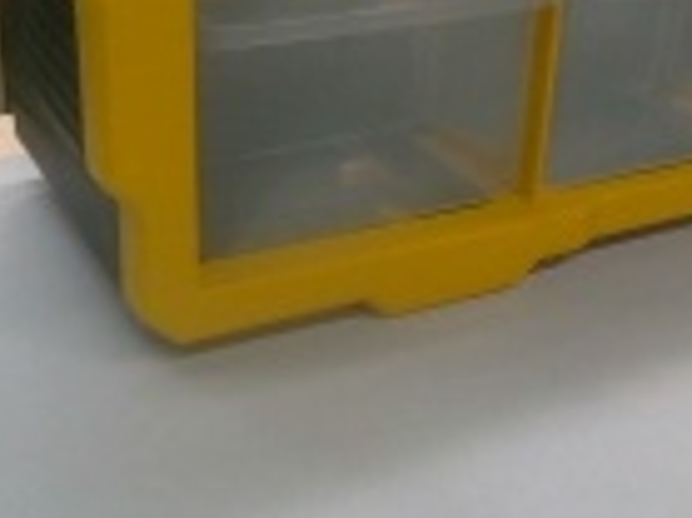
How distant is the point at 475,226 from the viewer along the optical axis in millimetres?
340

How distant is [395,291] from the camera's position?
0.33 m

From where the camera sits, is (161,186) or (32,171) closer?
(161,186)

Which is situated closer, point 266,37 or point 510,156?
point 266,37

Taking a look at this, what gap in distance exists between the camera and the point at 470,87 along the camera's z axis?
0.33 metres

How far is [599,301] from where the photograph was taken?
0.35 metres

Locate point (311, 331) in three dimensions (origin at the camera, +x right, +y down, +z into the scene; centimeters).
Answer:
(-1.1, 2.1, 32.8)

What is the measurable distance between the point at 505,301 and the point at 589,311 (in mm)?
26

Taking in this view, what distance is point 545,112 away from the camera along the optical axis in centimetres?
34.2

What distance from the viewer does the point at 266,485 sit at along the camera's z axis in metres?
0.27

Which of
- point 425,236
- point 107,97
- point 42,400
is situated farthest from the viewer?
point 425,236

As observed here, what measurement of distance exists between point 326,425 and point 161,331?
5.3 centimetres

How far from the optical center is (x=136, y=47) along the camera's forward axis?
255 mm

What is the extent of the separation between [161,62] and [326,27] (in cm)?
4.6

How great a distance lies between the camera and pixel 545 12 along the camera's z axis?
0.33m

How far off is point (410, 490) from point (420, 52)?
0.13m

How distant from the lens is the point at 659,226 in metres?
0.40

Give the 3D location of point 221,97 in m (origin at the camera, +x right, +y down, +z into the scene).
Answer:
(-0.034, -0.044, 0.293)

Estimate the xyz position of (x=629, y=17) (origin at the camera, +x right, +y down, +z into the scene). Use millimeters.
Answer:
(92, -79, 353)

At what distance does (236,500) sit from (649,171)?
20.3 centimetres

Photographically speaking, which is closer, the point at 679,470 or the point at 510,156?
the point at 679,470

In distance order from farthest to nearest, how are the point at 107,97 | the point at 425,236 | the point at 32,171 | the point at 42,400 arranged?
the point at 32,171
the point at 425,236
the point at 42,400
the point at 107,97

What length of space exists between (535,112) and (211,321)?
0.402 ft
